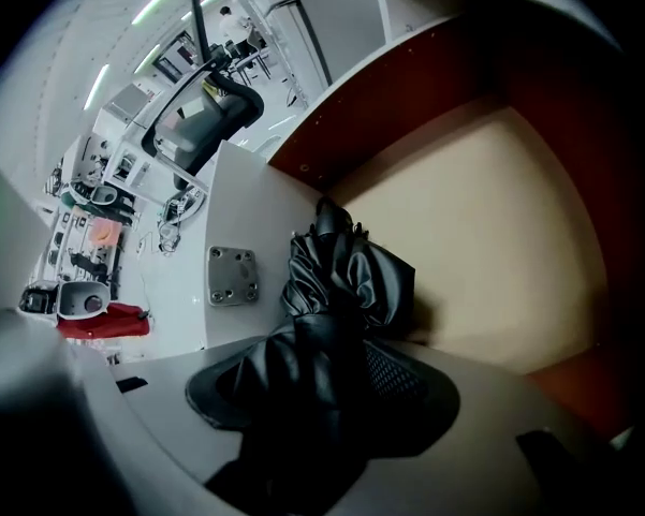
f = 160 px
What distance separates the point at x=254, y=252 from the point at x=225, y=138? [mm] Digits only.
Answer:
659
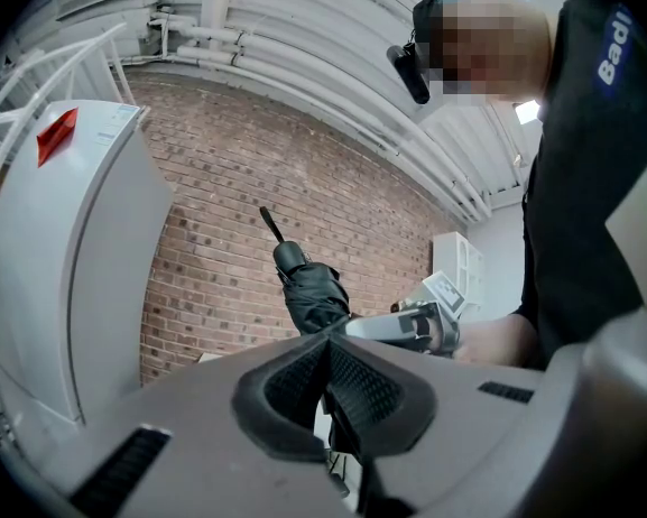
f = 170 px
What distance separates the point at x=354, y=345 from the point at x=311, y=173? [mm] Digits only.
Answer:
1241
